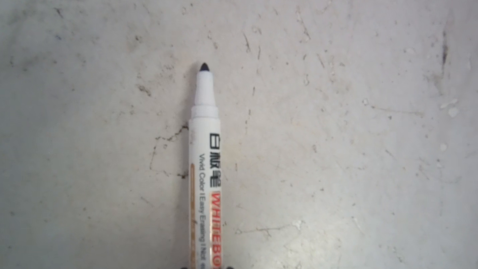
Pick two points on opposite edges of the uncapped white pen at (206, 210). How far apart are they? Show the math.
True size ≈ 1.3 cm
Edges: (189, 210), (221, 210)
Size in the image = 221 - 189 = 32 px
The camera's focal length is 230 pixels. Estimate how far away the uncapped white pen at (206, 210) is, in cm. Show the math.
Depth = focal length * true size / size in the image = 230 * 1.3 / 32 = 9.3 cm
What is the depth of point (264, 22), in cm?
11.0
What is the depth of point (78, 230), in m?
0.097
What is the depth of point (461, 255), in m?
0.110
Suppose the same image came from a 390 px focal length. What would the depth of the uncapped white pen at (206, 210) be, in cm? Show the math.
Depth = focal length * true size / size in the image = 390 * 1.3 / 32 = 15.8 cm
